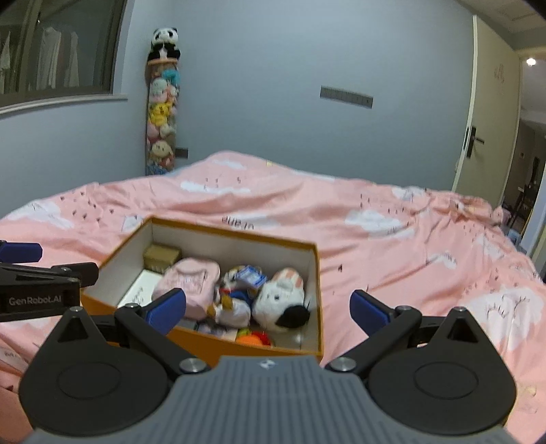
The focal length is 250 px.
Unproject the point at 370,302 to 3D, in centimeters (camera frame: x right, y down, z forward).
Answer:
(4.9, 3.2, 10.4)

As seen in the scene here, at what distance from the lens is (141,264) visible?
0.37 meters

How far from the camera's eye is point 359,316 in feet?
0.36

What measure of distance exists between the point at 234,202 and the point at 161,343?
1.810 ft

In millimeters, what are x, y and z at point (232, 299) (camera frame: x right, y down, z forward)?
(-39, 87, 313)

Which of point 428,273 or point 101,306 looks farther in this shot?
point 428,273

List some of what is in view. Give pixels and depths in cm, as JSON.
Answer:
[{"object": "duck plush", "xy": [235, 301], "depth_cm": 31.3}, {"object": "white rabbit plush", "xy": [282, 299], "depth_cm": 30.9}]

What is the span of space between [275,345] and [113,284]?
238 mm

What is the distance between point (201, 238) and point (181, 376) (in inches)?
13.62

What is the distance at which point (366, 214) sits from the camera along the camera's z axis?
63.7 cm

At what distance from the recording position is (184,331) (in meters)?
0.21

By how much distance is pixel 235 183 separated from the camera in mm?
722

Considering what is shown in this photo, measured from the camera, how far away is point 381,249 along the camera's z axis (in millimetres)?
517

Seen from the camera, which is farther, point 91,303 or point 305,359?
point 91,303

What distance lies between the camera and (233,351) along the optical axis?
0.699 feet

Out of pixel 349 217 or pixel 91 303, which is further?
pixel 349 217

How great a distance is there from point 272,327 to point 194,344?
126 millimetres

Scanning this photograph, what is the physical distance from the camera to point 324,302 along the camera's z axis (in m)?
0.37
